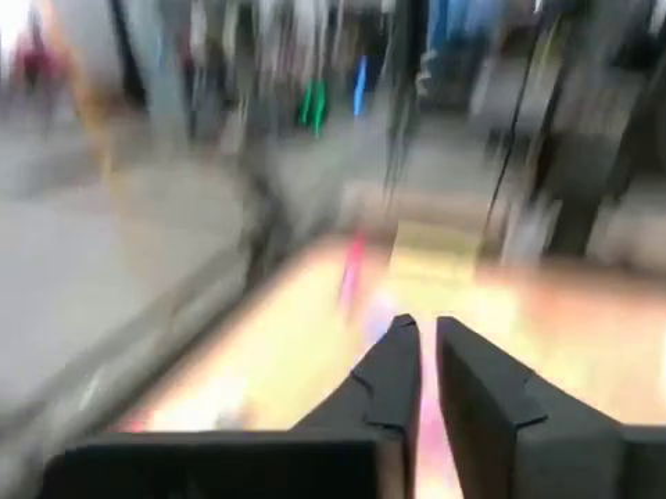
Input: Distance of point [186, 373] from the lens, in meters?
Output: 0.45 m
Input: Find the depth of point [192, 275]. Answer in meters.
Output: 2.38 m
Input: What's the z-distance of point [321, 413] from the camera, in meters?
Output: 0.06 m
